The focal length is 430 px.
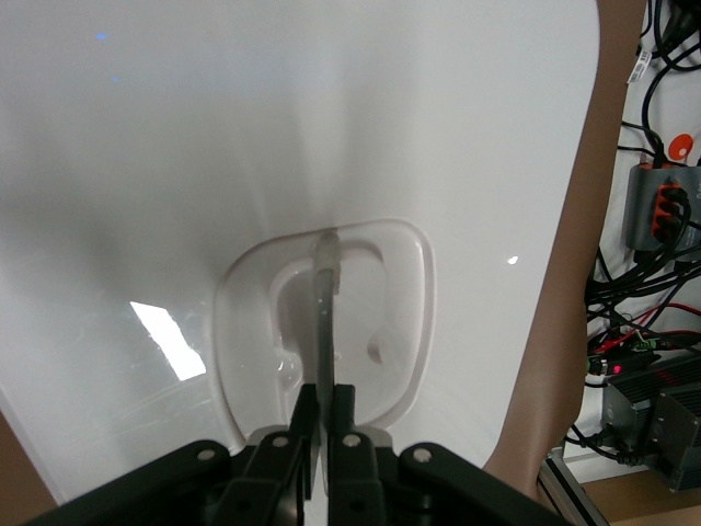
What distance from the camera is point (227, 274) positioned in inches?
8.08

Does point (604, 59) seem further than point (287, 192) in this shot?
Yes

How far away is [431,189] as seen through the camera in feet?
0.700

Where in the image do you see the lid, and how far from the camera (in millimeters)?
(218, 164), 182 millimeters

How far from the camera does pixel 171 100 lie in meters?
0.168

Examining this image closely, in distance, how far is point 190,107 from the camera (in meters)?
0.171

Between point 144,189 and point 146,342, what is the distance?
7.7 cm

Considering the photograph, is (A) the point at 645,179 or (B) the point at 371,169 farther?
(A) the point at 645,179

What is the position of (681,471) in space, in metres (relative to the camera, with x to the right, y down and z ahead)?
(0.390, 0.243, 0.502)

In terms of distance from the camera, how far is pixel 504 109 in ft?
0.688

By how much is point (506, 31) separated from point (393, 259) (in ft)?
0.386

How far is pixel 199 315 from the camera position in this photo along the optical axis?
0.210m

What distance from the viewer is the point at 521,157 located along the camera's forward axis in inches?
8.80

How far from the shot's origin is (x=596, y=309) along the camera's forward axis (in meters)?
0.535

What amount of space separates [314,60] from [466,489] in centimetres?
15.8

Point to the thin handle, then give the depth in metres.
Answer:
(328, 275), 0.181 metres

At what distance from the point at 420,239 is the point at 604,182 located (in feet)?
1.125

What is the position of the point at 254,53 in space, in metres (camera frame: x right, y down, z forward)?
(-0.039, -0.084, 0.166)

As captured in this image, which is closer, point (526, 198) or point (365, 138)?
point (365, 138)
